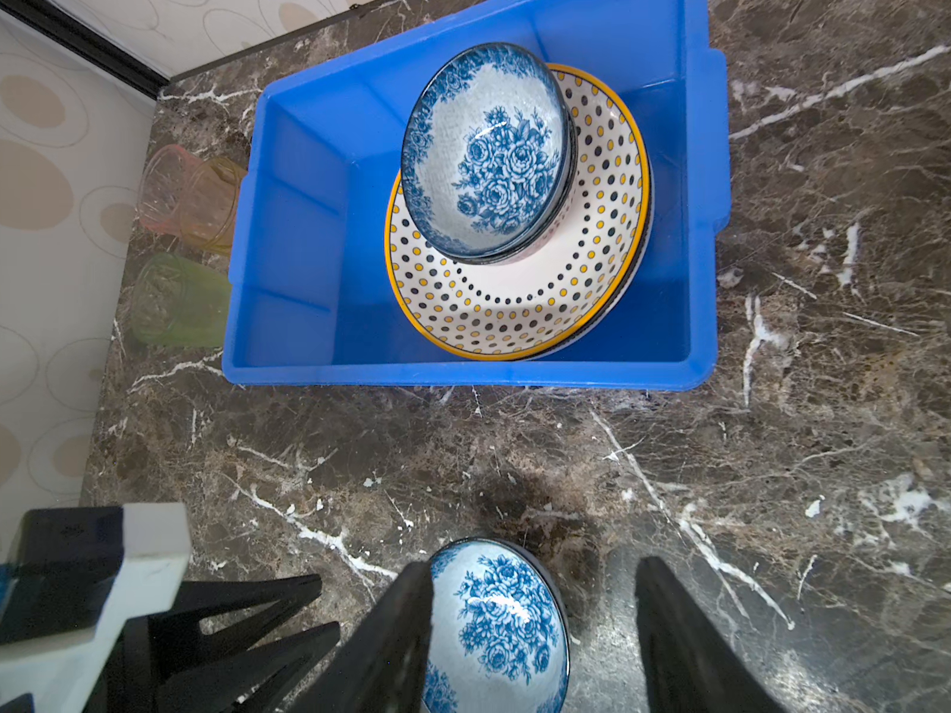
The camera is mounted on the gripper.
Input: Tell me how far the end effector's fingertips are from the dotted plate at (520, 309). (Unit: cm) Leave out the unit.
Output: 21.6
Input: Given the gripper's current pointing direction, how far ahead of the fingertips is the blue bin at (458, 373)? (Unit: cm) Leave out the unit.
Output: 14.3
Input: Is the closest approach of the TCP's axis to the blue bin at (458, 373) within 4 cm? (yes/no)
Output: no
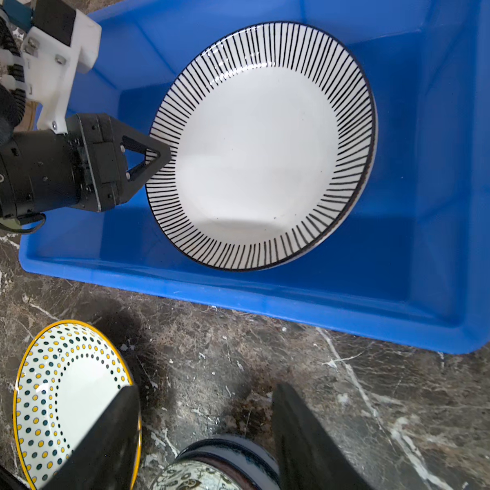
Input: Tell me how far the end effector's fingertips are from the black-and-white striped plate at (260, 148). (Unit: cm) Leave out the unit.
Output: 20.8
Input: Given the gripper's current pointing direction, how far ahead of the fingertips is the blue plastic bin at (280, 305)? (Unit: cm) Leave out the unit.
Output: 7.1
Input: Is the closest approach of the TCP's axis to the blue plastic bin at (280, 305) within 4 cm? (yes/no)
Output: no
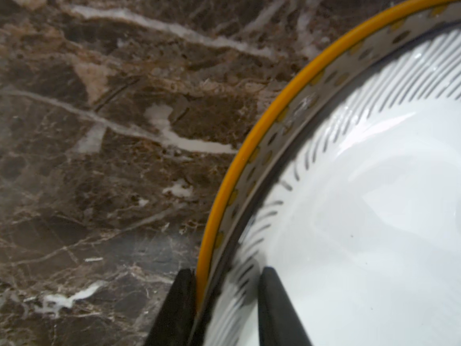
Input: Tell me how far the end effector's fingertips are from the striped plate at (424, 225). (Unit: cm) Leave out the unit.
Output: 9.4
